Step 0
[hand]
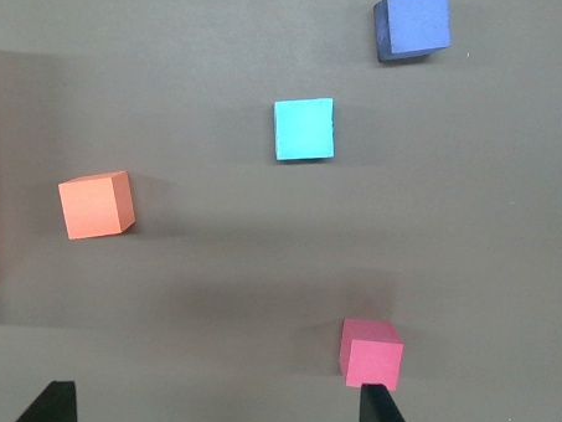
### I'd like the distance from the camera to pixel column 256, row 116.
~55.2 centimetres

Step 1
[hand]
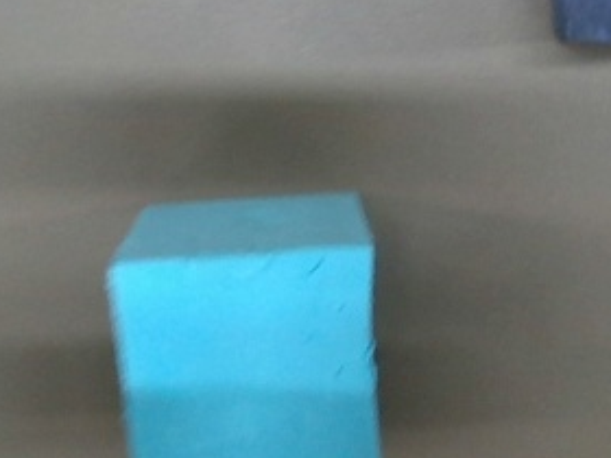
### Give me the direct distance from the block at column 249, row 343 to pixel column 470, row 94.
~9.7 centimetres

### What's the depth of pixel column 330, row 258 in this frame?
~19.2 centimetres

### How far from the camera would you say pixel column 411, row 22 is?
~23.3 centimetres

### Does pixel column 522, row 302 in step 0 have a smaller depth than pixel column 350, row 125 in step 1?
No

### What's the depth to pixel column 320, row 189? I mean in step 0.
~57.1 centimetres

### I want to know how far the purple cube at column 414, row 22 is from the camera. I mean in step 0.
~48.1 centimetres

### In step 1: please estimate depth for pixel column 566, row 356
~26.1 centimetres

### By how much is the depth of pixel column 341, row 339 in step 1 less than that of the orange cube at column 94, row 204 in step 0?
31.0 centimetres

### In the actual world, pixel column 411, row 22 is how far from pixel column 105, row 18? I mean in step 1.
~8.5 centimetres

